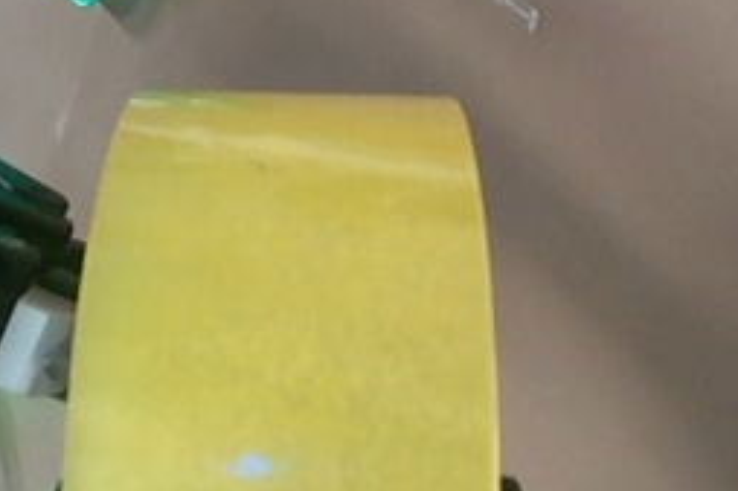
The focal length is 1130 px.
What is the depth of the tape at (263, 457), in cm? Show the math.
True span ~ 4.9 cm
Edge pixels: (68, 457), (495, 457)
Span in pixels = 495 - 68 = 427 px
Depth = focal length * true span / span in pixels = 1130 * 4.9 / 427 = 13.0 cm
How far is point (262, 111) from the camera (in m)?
0.16
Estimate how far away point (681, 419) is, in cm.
38.9
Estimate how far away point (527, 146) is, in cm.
45.1
